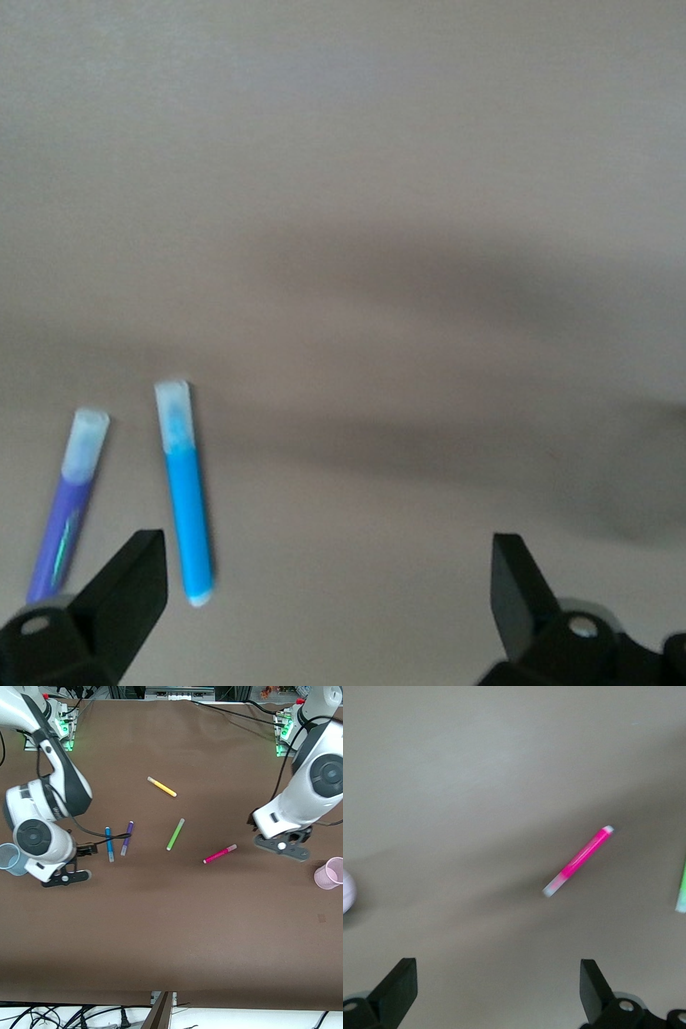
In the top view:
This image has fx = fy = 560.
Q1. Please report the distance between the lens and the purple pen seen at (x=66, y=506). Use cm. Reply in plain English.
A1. Seen from the camera, the purple pen seen at (x=66, y=506) lies at a depth of 29.3 centimeters.

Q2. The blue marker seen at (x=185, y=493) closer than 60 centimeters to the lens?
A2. yep

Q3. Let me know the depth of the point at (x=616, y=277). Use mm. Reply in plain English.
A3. Seen from the camera, the point at (x=616, y=277) lies at a depth of 258 millimeters.

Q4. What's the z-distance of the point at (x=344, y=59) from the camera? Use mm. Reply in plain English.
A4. The point at (x=344, y=59) lies at roughly 228 millimeters from the camera.

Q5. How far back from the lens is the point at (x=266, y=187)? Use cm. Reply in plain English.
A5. The camera sees the point at (x=266, y=187) at a depth of 24.6 centimeters.

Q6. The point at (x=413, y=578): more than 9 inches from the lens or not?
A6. yep

